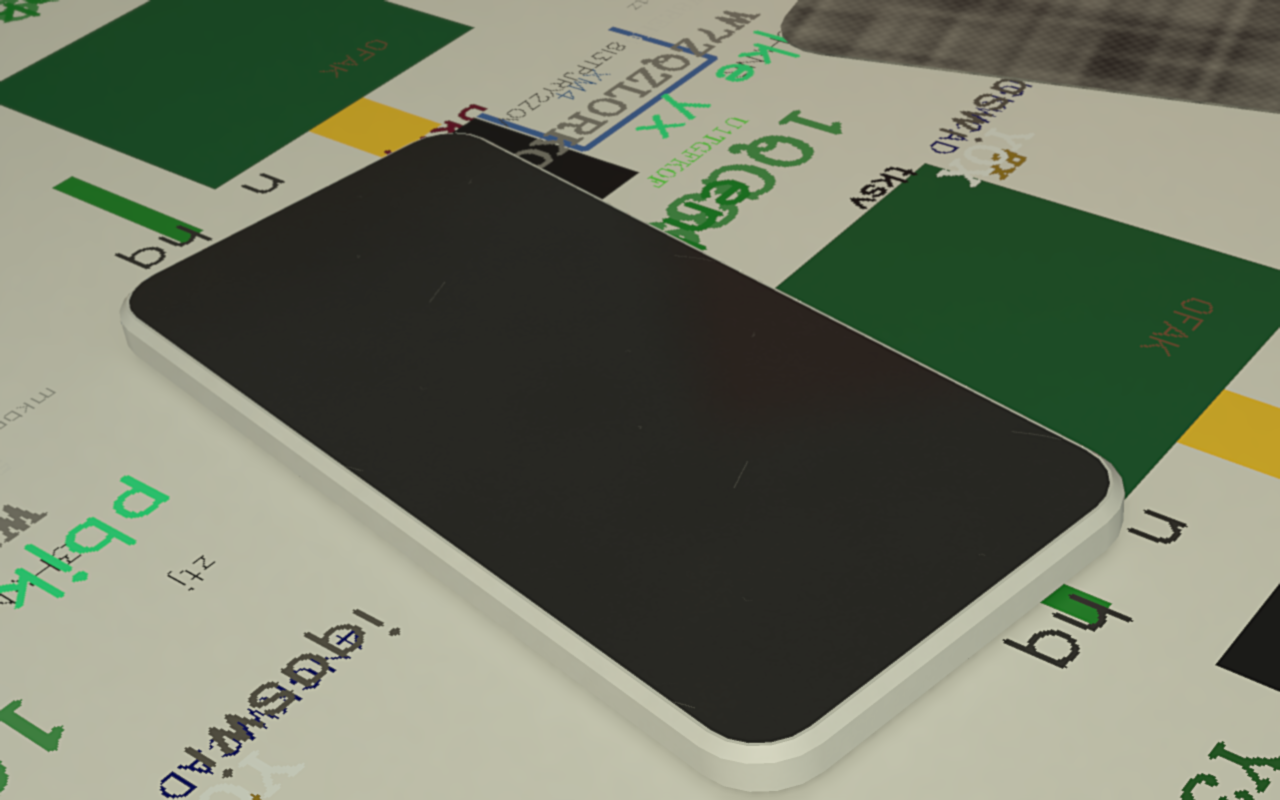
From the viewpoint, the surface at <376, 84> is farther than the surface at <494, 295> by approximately 3.1 inches.
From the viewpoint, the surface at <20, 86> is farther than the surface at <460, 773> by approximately 6.5 inches.
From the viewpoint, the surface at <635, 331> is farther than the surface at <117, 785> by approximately 2.2 inches.
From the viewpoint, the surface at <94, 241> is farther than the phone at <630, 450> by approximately 3.1 inches.
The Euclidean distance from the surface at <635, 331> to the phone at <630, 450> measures 1.2 inches.
